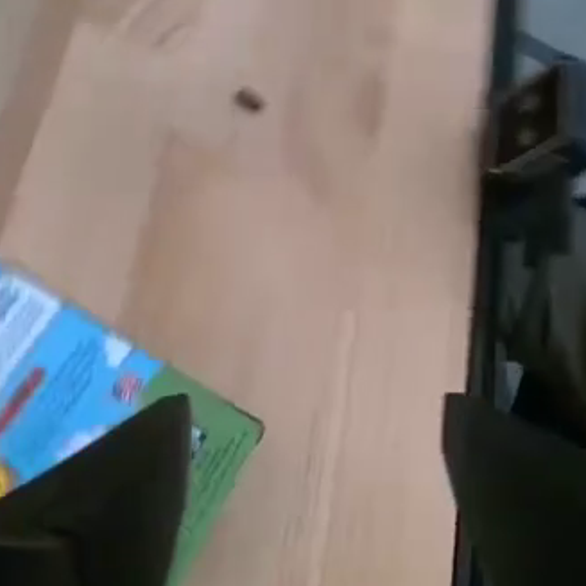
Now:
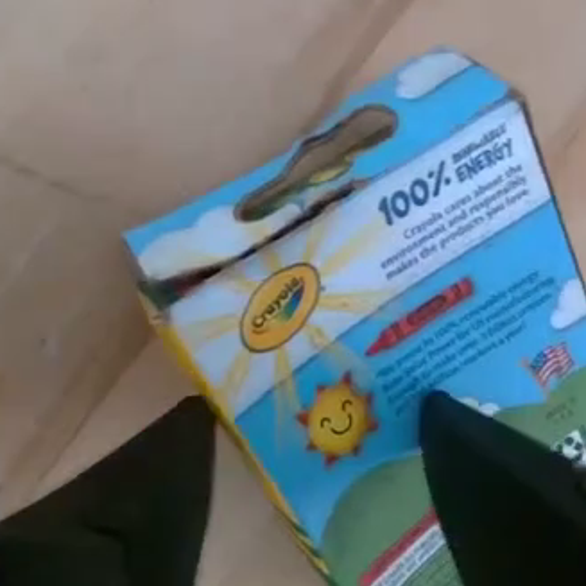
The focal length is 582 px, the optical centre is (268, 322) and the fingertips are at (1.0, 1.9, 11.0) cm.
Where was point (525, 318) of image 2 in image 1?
[90, 370]
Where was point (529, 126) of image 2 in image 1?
[30, 277]
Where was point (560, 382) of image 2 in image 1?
[140, 395]
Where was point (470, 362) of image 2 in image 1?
[67, 412]
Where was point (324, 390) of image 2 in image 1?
out of view
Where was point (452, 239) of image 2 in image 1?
[11, 352]
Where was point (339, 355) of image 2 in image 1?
out of view
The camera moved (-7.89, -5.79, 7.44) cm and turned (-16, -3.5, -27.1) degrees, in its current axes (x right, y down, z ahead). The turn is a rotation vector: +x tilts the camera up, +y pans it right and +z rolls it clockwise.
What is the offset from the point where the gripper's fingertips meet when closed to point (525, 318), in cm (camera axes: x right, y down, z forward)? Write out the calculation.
Match in image 1: (90, 370)
Lens distortion: small
With the camera's turn undone = (90, 370) rotated by (16, 3.5, 27.1) degrees = (158, 132)
Shift in x = 158 - 525 = -367 px
Pixels from centre = 158 - 268 = -110 px
Depth = (focal length × move right - pixels from centre × move ahead) / shift = (582 × (-7.89) - (-110) × 7.44) / (-367) = (-4591.98 - (-818.4)) / (-367) = -3773.58 / (-367) = 10.3 cm
Right of the camera = (x - centre x) × depth / focal length = (525 - 268) × 10.3 / 582 = 4.5 cm
Down from the camera = (y - centre y) × depth / focal length = (318 - 322) × 10.3 / 582 = -0.1 cm
From the fingertips = (right, down, depth) - fingertips = (4.5, -0.1, 10.3) - (1.0, 1.9, 11.0) = (3.5, -2.0, -0.7) cm
Between the fingers? no
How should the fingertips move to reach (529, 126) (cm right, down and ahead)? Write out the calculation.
Match in image 1: (30, 277)
Lens distortion: small
With the camera's turn undone = (30, 277) rotated by (16, 3.5, 27.1) degrees = (139, 8)
Shift in x = 139 - 529 = -390 px
Pixels from centre = 139 - 268 = -129 px
Depth = (focal length × move right - pixels from centre × move ahead) / shift = (582 × (-7.89) - (-129) × 7.44) / (-390) = (-4591.98 - (-959.76)) / (-390) = -3632.22 / (-390) = 9.3 cm
Right of the camera = (x - centre x) × depth / focal length = (529 - 268) × 9.3 / 582 = 4.2 cm
Down from the camera = (y - centre y) × depth / focal length = (126 - 322) × 9.3 / 582 = -3.1 cm
From the fingertips = (right, down, depth) - fingertips = (4.2, -3.1, 9.3) - (1.0, 1.9, 11.0) = (3.2, -5.0, -1.7) cm
Between the fingers? no
